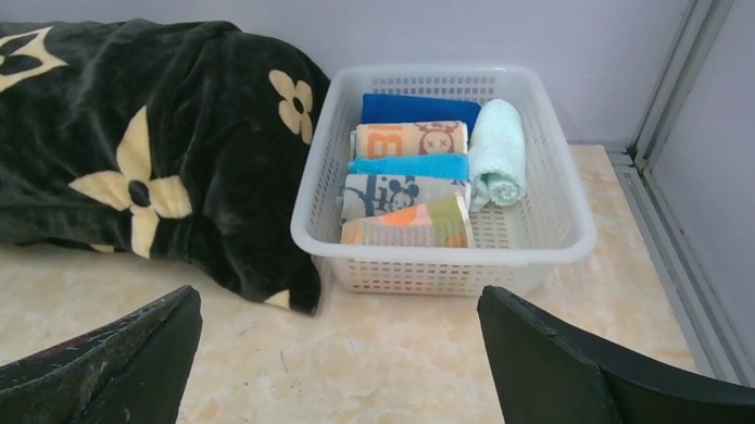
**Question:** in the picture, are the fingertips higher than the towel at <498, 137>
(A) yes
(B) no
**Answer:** B

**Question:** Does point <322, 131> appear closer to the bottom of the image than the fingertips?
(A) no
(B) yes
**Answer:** A

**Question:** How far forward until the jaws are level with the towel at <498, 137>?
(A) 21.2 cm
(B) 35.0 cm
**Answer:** B

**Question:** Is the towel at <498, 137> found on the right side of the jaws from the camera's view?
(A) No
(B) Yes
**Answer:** B

